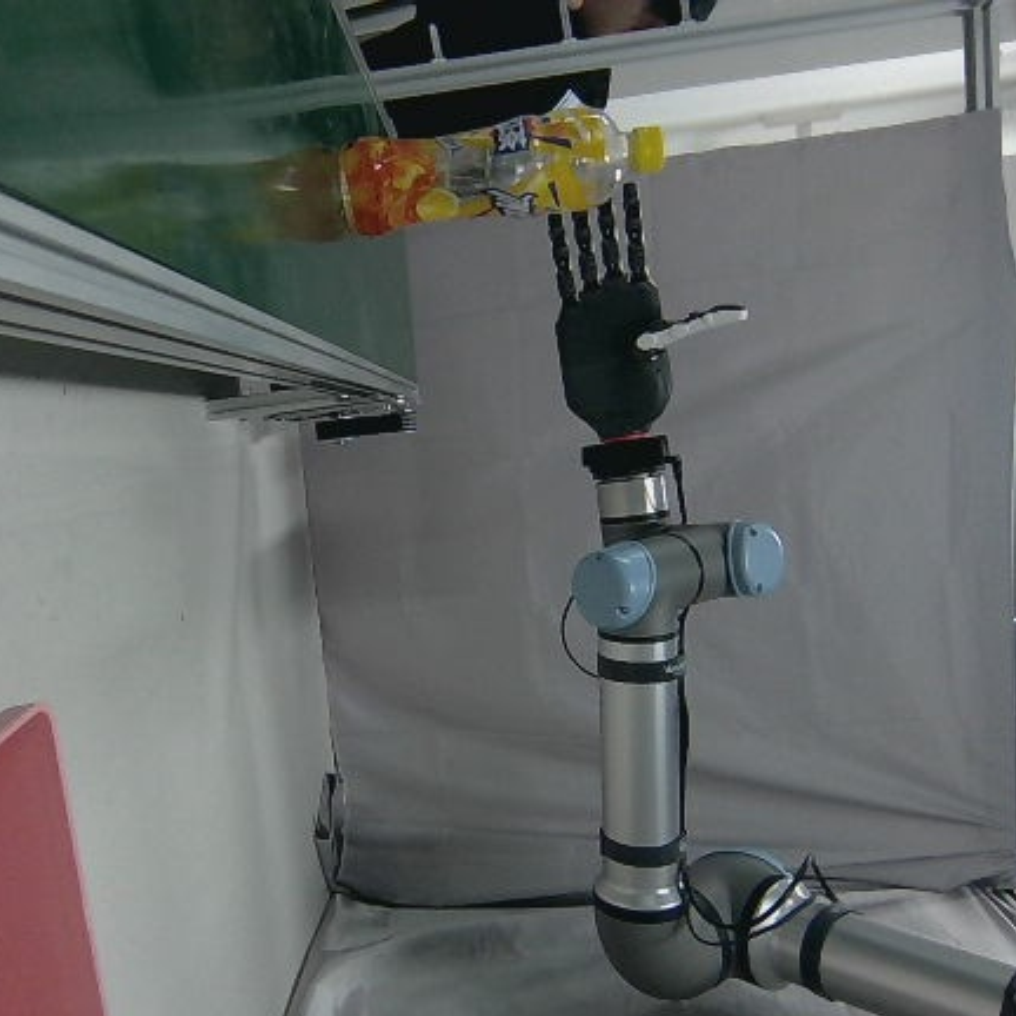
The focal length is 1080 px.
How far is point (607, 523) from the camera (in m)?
1.11
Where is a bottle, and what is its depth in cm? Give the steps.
Location: (556, 163)
Edges: (497, 124), (507, 213)
Size in the image = sqrt((507 - 497)^2 + (213 - 124)^2) = 90 px
Physical size: about 6.5 cm
Depth = focal length * physical size / size in the image = 1080 * 6.5 / 90 = 78.0 cm
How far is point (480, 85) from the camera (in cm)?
144.9
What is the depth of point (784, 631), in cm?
146.4
